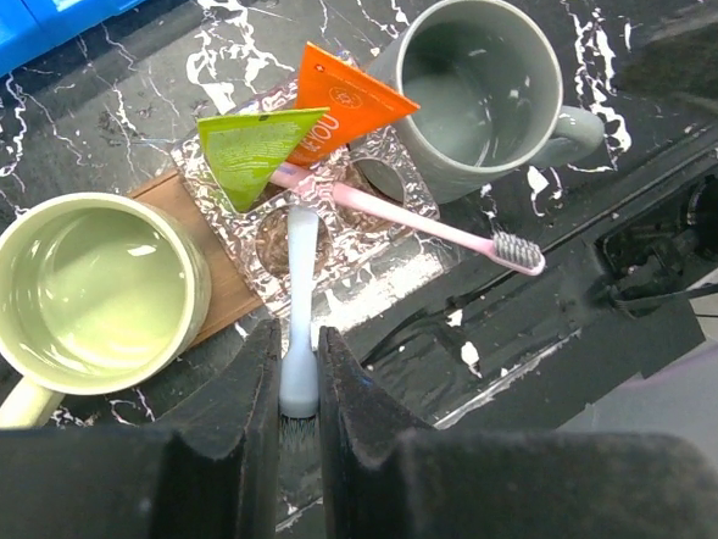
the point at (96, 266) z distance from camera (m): 0.29
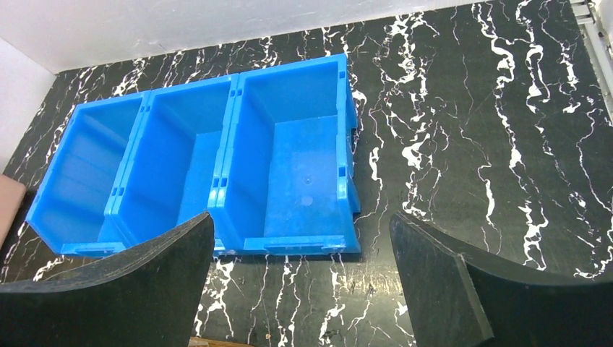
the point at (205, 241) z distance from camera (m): 0.14
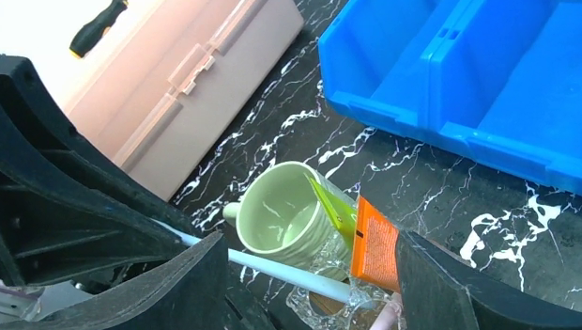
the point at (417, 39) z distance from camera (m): 0.54
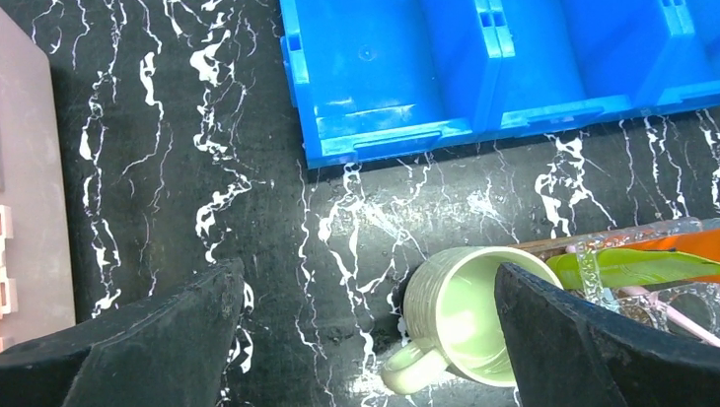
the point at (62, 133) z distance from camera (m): 0.39
